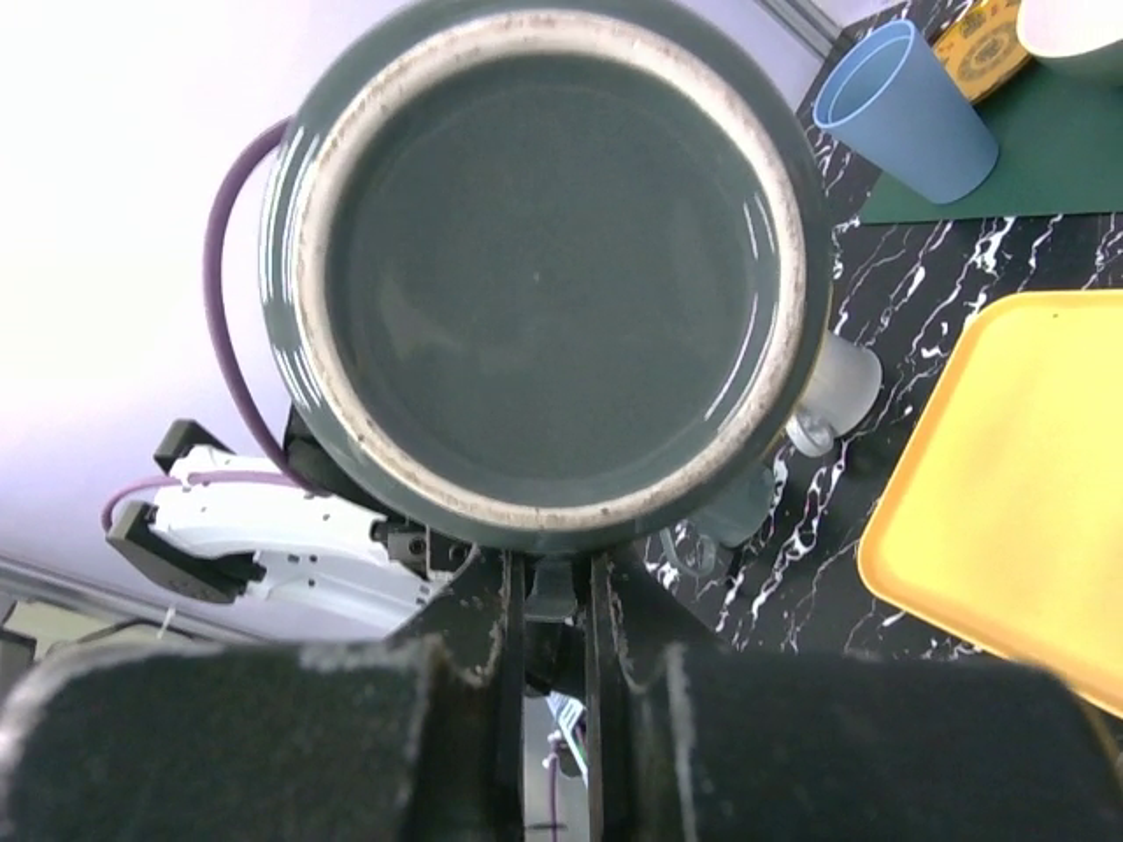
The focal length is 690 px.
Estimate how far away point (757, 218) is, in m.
0.10
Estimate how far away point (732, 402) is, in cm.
10.4
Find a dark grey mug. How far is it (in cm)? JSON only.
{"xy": [548, 272], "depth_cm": 10.0}
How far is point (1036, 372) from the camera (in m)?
0.42
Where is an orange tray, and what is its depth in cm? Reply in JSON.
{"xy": [992, 539], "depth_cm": 40.1}
